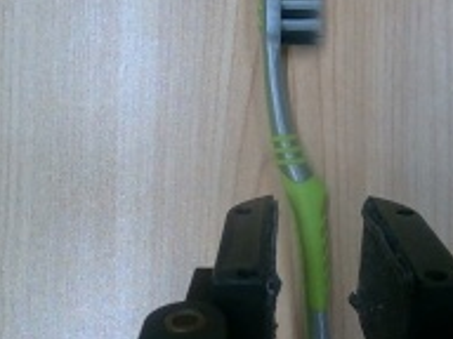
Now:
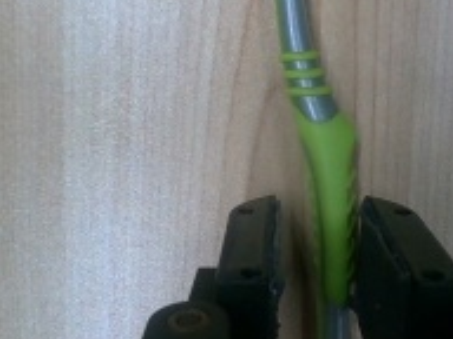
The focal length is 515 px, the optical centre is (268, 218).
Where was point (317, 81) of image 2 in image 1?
[296, 154]
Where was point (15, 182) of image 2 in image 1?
[79, 233]
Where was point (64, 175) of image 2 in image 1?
[116, 226]
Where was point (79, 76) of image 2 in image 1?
[128, 156]
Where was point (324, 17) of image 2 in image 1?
[299, 111]
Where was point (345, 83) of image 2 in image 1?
[316, 155]
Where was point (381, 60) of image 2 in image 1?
[340, 139]
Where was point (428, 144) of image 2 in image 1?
[377, 196]
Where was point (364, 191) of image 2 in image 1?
[334, 231]
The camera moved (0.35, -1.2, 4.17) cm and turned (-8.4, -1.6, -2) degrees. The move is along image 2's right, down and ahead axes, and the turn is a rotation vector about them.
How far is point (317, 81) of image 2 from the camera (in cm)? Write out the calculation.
Match in image 1: (296, 154)
Lens distortion: small
Corrected for the turn = (296, 154) rotated by (8.4, 1.6, 2) degrees = (315, 76)
Shift in y = 76 - 81 = -5 px, too small to triangulate
Depth: about 10.6 cm
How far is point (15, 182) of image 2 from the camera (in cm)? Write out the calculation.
Match in image 1: (79, 233)
Lens distortion: small
Corrected for the turn = (79, 233) rotated by (8.4, 1.6, 2) degrees = (95, 151)
Shift in x = 95 - 15 = 80 px
Pixels from centre = 95 - 268 = -173 px
Depth = (focal length * move right - pixels from centre * move ahead) / shift = (515 * 0.35 - (-173) * 4.17) / 80 = (180.25 - (-721.41)) / 80 = 901.66 / 80 = 11.3 cm
